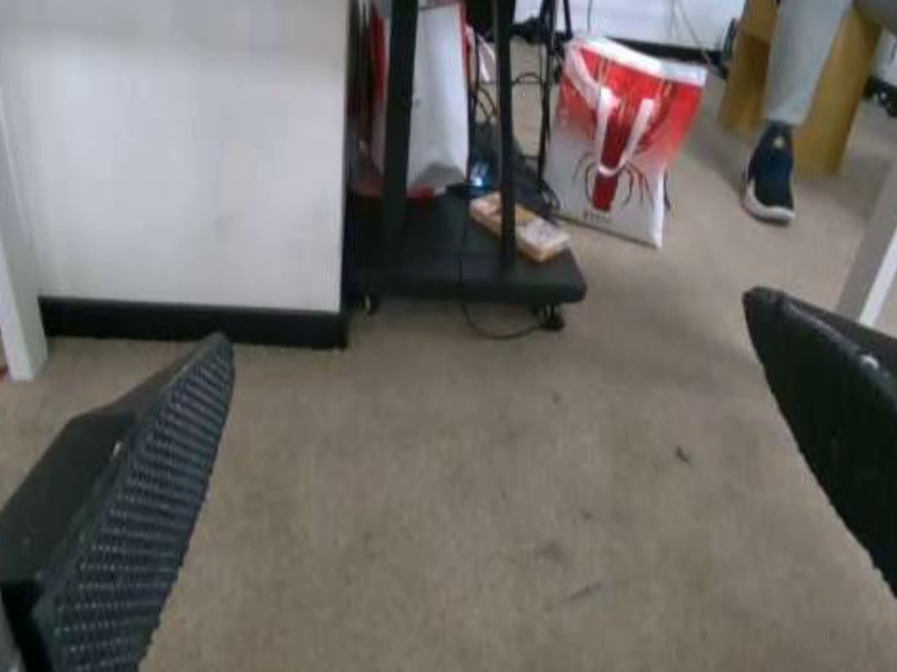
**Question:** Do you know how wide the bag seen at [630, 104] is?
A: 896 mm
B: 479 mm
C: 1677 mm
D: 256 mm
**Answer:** D

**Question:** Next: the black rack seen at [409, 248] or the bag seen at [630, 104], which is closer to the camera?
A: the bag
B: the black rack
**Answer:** B

